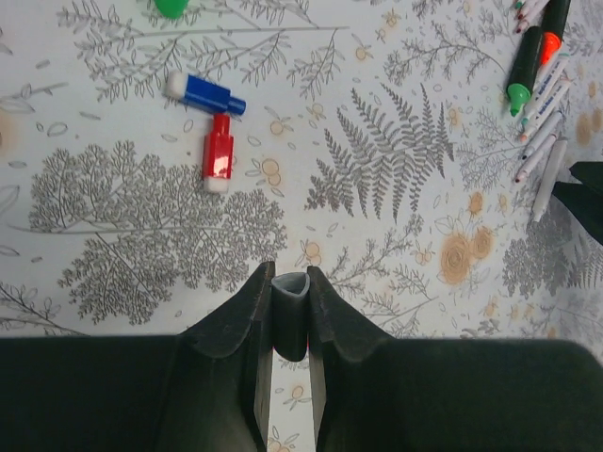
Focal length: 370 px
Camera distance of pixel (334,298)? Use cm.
Looks like 10.4 centimeters.
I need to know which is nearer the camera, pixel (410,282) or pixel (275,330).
The nearer one is pixel (275,330).
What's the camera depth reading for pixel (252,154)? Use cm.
21.5 centimeters from the camera.
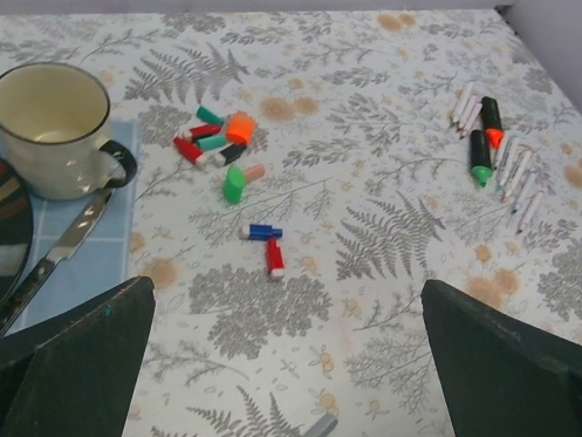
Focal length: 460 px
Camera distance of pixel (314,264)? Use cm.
Looks like 45.3 centimeters.
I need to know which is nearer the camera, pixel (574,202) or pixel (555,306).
The nearer one is pixel (555,306).
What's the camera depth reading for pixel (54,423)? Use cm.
8.8 centimeters from the camera.
